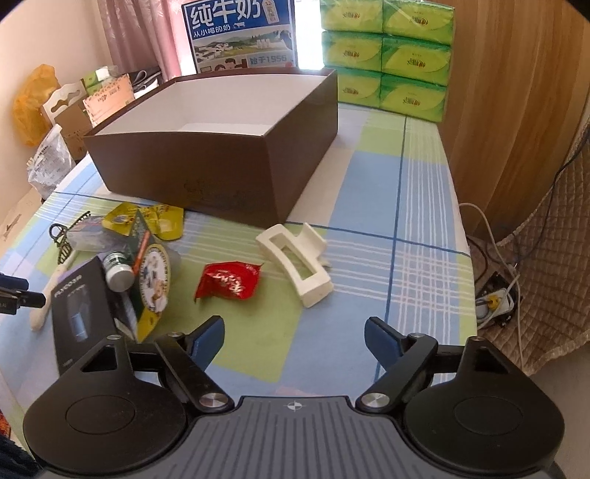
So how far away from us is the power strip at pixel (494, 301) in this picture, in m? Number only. 0.472
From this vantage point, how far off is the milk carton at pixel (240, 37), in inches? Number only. 16.7
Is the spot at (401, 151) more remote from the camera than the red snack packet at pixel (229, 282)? Yes.
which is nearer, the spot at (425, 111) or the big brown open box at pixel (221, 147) big brown open box at pixel (221, 147)
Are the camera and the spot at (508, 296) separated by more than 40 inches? No.
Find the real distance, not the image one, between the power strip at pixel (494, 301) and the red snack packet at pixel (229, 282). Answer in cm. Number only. 54.7
